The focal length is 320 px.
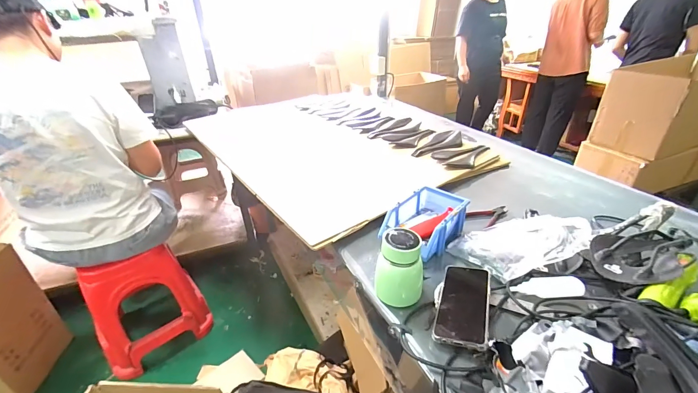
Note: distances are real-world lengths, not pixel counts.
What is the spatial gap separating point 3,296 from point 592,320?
1889mm

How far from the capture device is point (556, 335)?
0.468m

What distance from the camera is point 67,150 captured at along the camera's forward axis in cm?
95.9

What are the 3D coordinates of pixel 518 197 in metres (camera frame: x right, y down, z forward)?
(0.474, 0.003, 0.895)

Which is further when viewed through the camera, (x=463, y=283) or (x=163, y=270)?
(x=163, y=270)

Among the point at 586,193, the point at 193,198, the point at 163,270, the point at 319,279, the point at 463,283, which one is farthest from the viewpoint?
the point at 193,198

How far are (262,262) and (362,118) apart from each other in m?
1.068

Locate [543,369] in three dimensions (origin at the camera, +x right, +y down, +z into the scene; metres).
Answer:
(0.267, 0.238, 0.440)

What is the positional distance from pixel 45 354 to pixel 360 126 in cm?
169.3

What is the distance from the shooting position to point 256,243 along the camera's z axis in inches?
76.43

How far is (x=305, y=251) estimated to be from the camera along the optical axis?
161.4cm

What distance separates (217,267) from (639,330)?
1.868 m

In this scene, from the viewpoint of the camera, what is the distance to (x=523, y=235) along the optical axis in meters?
0.593

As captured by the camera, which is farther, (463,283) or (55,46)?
(55,46)

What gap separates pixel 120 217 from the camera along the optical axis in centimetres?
113.6

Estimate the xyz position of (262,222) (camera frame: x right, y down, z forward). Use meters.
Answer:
(-0.522, 0.156, 1.938)

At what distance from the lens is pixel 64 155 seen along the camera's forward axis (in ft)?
3.160

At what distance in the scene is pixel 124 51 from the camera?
5.283 ft

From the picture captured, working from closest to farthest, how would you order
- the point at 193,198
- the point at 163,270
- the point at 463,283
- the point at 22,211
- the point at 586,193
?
1. the point at 463,283
2. the point at 586,193
3. the point at 22,211
4. the point at 163,270
5. the point at 193,198

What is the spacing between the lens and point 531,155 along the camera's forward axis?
1032 mm

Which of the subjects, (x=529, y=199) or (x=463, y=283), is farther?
(x=529, y=199)

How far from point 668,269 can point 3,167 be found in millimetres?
1606

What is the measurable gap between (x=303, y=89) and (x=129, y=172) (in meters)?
1.417
